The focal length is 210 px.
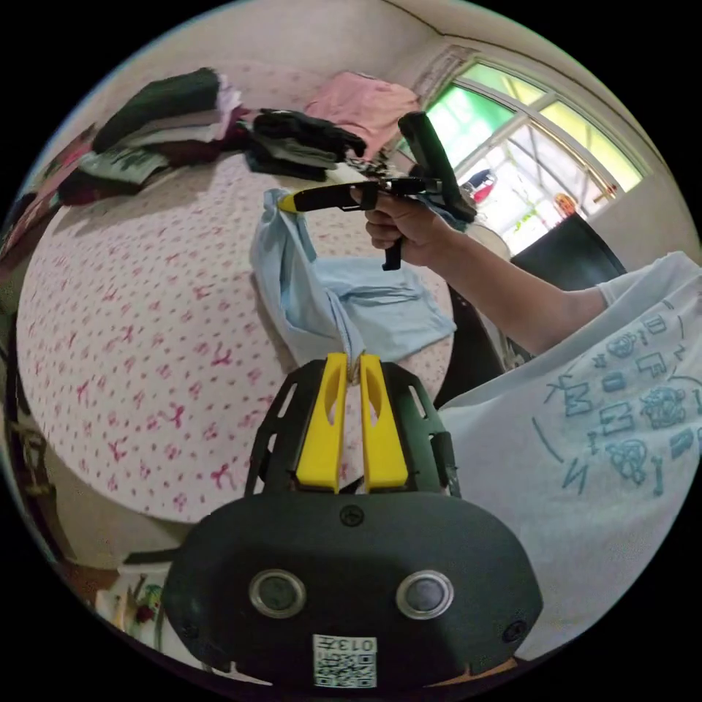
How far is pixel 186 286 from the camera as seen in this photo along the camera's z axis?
0.215m

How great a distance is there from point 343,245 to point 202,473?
0.469m

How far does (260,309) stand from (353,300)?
156 millimetres

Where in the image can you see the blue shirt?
(303, 292)

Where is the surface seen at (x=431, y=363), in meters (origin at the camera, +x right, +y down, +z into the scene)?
(0.164, 0.012, 0.410)

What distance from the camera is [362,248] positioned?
0.447 meters

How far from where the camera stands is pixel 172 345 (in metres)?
0.187

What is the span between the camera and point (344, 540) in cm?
4.0

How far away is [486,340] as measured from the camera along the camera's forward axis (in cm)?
59.9

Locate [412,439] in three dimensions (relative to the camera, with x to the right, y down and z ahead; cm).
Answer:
(2.2, 3.1, 7.3)

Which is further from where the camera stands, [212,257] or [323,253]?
[323,253]

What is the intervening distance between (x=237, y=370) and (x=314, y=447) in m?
0.195

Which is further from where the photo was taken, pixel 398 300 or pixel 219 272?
pixel 398 300

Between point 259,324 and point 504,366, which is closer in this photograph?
point 259,324

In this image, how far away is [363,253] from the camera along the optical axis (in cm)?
44.0

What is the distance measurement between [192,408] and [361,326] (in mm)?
271

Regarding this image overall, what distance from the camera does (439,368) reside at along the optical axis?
1.367 feet

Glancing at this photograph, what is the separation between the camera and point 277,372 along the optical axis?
0.809 ft
